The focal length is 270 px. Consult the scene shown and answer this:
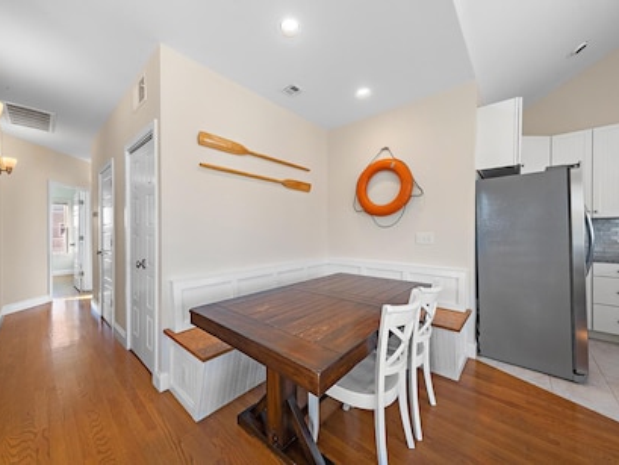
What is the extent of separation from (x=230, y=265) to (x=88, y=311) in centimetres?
288

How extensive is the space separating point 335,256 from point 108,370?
2.23m

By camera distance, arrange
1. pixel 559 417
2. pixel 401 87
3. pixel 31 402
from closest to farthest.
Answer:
pixel 559 417
pixel 31 402
pixel 401 87

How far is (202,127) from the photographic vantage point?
6.73 feet

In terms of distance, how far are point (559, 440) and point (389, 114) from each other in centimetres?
269

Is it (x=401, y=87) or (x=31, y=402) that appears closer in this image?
(x=31, y=402)

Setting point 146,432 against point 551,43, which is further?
point 551,43

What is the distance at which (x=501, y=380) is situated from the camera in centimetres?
187

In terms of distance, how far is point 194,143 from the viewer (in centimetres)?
200

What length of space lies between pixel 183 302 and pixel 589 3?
3655mm

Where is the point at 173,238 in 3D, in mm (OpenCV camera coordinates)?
(-894, 39, 1910)

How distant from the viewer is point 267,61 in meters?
2.03

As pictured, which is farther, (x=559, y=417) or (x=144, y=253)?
(x=144, y=253)

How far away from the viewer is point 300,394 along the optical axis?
5.54 ft

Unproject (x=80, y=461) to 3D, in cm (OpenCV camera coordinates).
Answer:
(-107, 108, 139)

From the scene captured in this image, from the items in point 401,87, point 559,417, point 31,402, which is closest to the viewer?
point 559,417

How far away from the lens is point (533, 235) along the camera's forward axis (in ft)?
6.46

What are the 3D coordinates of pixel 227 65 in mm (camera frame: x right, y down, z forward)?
(-587, -1242, 2082)

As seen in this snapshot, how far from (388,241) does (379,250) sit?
14 cm

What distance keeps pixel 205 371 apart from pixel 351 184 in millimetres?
2210

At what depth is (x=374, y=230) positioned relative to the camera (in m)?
2.82

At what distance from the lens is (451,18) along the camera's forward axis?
61.8 inches

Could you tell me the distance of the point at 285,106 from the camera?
8.80 feet
